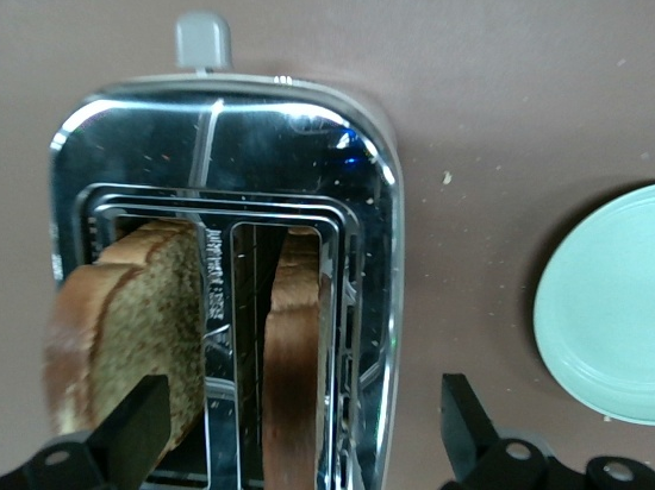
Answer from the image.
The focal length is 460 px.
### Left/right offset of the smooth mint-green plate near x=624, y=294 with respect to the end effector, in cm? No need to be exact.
right: 24

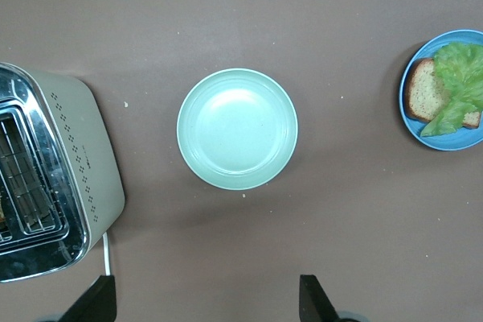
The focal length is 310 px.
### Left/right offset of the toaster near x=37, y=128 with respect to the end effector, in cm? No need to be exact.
left: 20

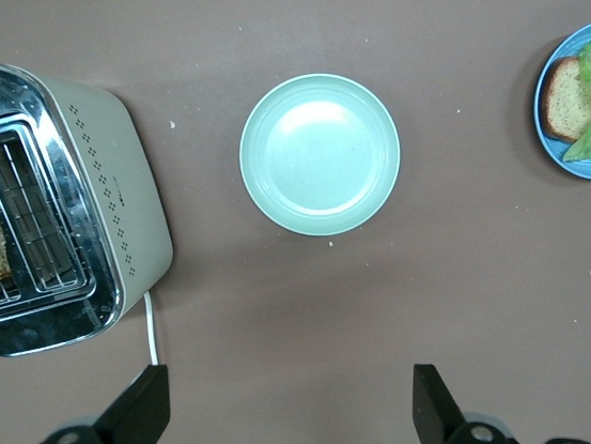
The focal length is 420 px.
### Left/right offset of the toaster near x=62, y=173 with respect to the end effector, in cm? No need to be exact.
left: 21

